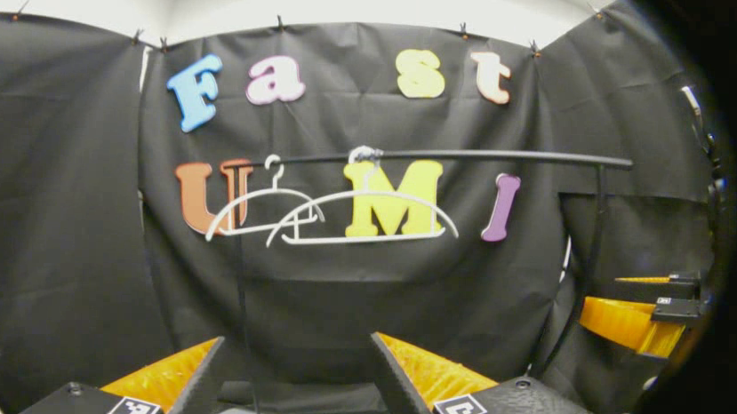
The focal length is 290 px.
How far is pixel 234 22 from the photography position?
87.2 cm

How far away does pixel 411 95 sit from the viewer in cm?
92.5

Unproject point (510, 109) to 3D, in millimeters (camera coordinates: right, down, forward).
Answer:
(555, -406, 917)

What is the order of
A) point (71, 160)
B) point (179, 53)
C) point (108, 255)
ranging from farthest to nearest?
point (179, 53) → point (108, 255) → point (71, 160)

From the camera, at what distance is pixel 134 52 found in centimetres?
71.0

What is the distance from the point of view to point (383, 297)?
894 millimetres

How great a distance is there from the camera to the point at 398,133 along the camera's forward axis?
916 millimetres

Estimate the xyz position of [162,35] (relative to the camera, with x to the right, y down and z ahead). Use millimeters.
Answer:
(-879, -956, 825)

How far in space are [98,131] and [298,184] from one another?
0.77 metres

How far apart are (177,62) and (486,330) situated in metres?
1.71

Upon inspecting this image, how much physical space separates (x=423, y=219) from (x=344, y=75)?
63.6 cm

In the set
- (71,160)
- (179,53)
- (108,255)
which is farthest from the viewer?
(179,53)

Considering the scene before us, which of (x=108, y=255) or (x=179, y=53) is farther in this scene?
(x=179, y=53)

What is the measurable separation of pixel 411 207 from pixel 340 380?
0.79m

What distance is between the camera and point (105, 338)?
1.767ft

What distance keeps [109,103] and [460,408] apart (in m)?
1.22

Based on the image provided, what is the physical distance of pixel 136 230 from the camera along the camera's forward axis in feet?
2.50

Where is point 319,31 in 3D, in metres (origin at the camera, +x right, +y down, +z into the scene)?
(-0.138, -0.767, 0.887)

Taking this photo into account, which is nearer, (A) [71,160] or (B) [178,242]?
(A) [71,160]

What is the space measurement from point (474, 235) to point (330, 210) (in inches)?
19.18

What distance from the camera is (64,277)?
1.473 feet

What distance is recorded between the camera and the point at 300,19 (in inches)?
35.84
